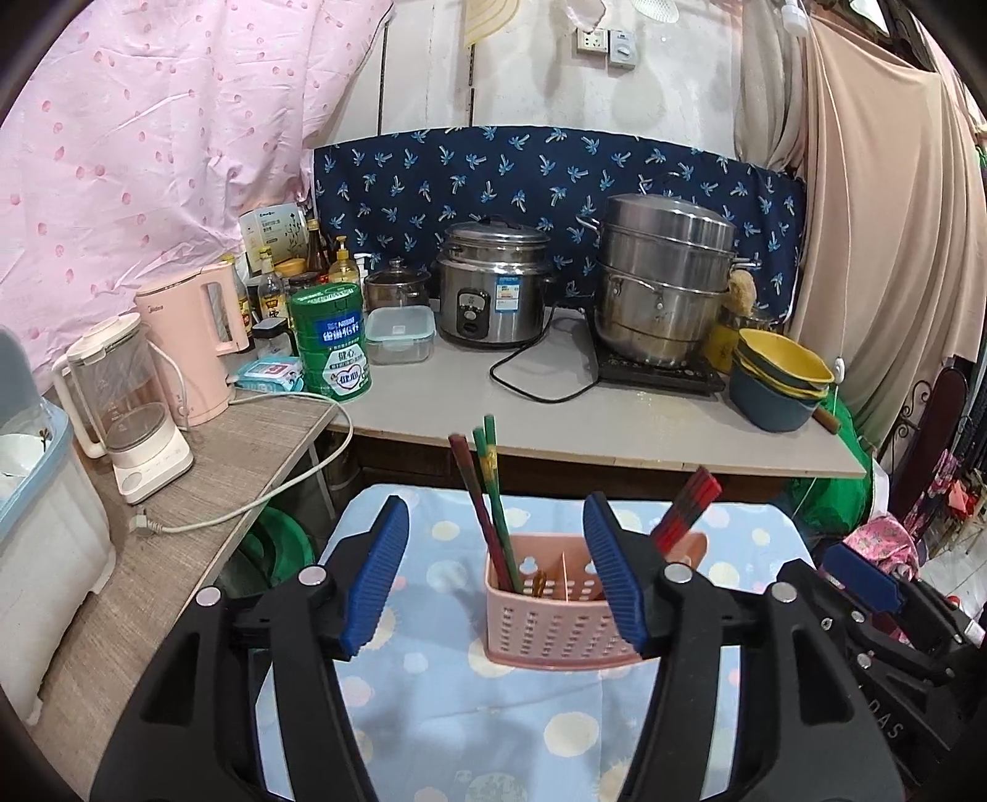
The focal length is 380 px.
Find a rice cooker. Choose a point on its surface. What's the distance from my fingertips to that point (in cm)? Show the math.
Where the fingertips would meet: at (493, 499), depth ≈ 13.1 cm
Rice cooker: at (493, 290), depth ≈ 74.7 cm
Ahead = object depth − fingertip depth = 74.7 − 13.1 = 61.6 cm
Right of the fingertips ≈ 0.0 cm
Down from the fingertips ≈ -25.7 cm
Straight-line distance = √(ahead² + right² + down²) = √(61.6² + 0.0² + (-25.7)²) = 66.7 cm
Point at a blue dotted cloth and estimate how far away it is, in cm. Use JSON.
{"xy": [432, 710], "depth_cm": 26.4}
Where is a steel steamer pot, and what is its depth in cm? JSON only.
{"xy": [666, 278], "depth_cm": 60.9}
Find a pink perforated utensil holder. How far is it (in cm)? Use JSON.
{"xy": [546, 608], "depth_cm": 24.1}
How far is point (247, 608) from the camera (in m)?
0.063
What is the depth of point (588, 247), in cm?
95.8
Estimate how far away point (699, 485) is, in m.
0.254
